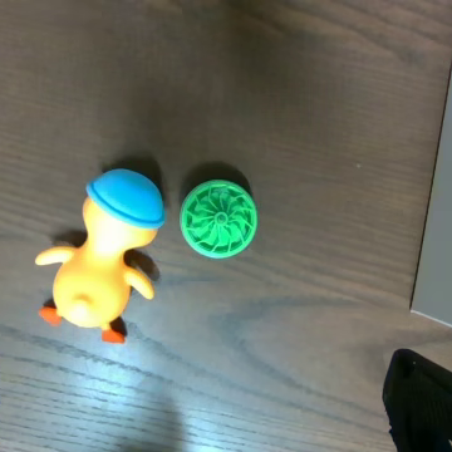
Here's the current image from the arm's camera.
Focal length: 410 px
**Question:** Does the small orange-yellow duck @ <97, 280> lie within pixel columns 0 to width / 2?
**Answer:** Yes

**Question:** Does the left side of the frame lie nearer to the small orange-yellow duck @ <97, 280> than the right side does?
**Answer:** Yes

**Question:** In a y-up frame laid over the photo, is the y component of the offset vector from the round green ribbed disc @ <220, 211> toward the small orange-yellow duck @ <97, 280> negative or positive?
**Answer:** Negative

